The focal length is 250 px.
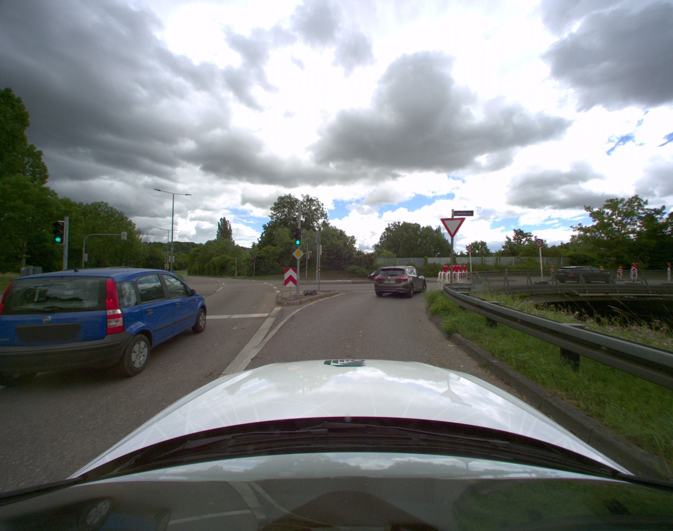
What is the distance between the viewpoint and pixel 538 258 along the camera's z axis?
33742mm

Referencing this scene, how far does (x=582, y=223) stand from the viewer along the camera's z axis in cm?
3525

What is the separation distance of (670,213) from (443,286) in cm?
4204

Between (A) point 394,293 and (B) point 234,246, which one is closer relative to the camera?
(A) point 394,293

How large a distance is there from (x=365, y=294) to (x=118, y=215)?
4549 cm

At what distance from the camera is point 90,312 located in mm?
3146

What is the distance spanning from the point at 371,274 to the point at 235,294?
59.1 feet

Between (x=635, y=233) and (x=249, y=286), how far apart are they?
49.2 m

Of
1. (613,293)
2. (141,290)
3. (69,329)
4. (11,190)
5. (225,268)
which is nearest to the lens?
(69,329)

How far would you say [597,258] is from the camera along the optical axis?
32.1m

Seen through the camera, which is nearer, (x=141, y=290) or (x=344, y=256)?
(x=141, y=290)

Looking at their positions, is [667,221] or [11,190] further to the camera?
[667,221]

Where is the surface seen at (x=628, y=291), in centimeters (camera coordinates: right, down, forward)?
(1918, 177, 1678)

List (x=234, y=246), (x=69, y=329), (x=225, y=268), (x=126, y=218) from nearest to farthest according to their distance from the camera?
1. (x=69, y=329)
2. (x=126, y=218)
3. (x=225, y=268)
4. (x=234, y=246)

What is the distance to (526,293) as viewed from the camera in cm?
1550

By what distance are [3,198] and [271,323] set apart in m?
29.8

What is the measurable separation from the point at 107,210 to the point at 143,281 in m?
48.5

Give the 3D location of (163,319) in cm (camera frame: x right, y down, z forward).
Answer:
(-298, 92, 421)

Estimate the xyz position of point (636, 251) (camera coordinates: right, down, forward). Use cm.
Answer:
(3950, -166, 3374)

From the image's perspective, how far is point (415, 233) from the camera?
2250 inches

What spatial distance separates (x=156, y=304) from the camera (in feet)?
13.4

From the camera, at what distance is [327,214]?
42.2 metres

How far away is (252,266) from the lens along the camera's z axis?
112ft
